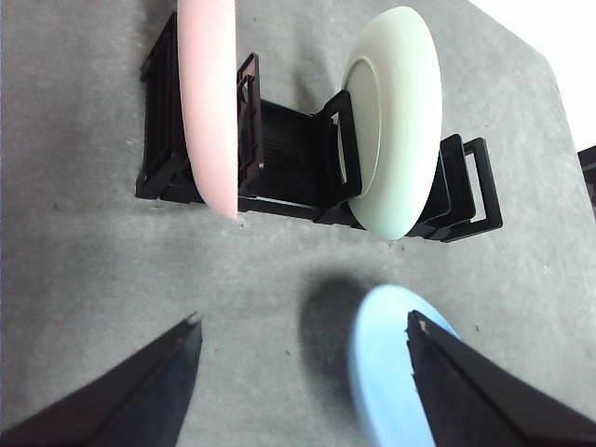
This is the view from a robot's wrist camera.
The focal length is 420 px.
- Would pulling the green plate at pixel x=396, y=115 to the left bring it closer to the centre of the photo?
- Yes
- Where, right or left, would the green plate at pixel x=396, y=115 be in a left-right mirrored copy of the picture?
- Left
